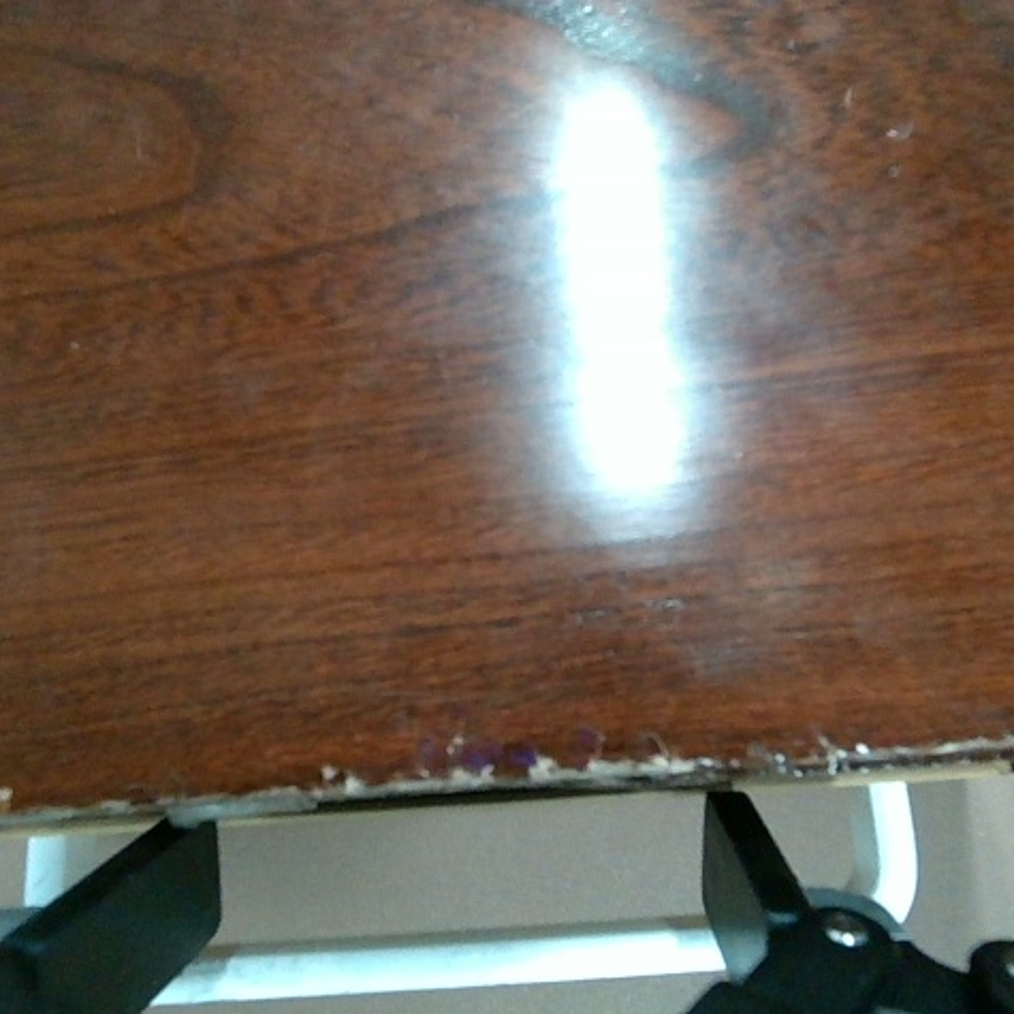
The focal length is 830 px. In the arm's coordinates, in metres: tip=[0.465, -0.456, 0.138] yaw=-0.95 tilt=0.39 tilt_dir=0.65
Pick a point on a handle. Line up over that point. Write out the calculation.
Handle: pixel (464, 961)
Spot straight below the gripper: (491, 809)
Error right in the image ≈ 0.001 m
Error up in the image ≈ -0.022 m
Image right, in the arm's axes = (cos(yaw), sin(yaw)) = (cos(-0.95), sin(-0.95)) = (0.582, -0.813)
Image up, in the arm's axes = (-sin(yaw), cos(yaw)) = (0.813, 0.582)
Move = error right * image right + error up * image up = 0.001 * (0.582, -0.813) + (-0.022) * (0.813, 0.582) = (-0.017, -0.014) m
New position = tip + move = (0.465, -0.456) + (-0.017, -0.014) = (0.448, -0.470) m
Distance to move = sqrt((-0.017)^2 + (-0.014)^2) = 0.022 m
Already lined up (within 0.02 m)? 0.022 >= 0.02, so no
